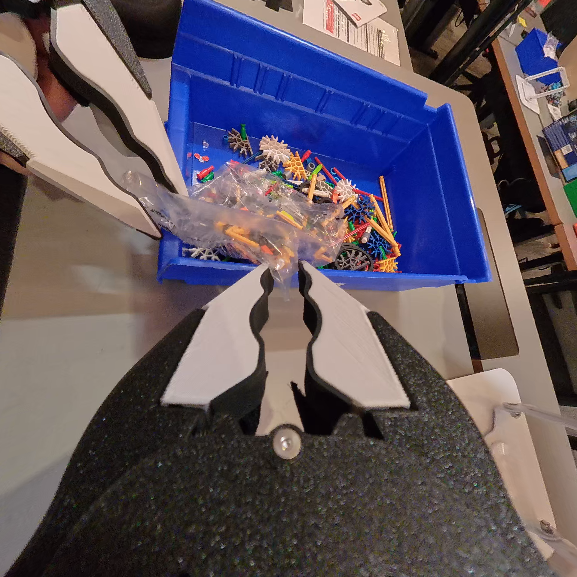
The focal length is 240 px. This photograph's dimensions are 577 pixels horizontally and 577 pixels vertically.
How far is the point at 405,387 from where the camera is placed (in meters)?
0.07

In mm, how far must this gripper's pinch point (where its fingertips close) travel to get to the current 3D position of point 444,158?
257

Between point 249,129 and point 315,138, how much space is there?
8.1 cm

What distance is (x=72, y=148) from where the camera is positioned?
0.12 meters

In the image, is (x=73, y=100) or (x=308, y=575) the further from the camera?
(x=73, y=100)

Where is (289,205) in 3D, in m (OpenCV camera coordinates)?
(0.001, -0.064, 0.185)

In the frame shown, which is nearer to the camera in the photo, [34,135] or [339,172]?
[34,135]

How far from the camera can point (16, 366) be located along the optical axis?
0.579 feet

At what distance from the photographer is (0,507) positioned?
158 mm

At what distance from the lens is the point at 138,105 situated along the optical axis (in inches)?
5.31

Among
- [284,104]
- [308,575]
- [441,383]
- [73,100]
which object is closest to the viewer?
[308,575]

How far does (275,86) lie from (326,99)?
2.22 inches

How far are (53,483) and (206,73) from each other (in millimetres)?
354

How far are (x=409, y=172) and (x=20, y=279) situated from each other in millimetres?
418

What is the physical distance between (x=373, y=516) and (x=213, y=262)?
130 millimetres

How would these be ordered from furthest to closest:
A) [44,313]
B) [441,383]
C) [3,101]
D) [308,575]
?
1. [44,313]
2. [3,101]
3. [441,383]
4. [308,575]

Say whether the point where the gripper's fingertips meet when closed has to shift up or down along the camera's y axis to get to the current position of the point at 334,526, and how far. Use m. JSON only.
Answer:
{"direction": "down", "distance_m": 0.055}

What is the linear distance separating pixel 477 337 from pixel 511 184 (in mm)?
1567

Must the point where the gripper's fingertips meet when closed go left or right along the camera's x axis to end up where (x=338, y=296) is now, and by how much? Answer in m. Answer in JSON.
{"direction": "right", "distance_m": 0.021}

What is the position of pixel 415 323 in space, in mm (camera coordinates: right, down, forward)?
(168, 46, 320)

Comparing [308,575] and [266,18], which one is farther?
[266,18]

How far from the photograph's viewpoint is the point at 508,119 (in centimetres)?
141.5

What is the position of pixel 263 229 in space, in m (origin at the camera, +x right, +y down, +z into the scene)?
(-0.013, -0.032, 0.131)

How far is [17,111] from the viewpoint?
0.343 ft

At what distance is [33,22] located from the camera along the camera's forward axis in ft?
0.38

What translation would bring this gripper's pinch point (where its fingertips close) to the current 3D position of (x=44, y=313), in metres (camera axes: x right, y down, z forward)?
(-0.191, 0.035, 0.037)

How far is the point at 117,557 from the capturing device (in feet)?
0.12
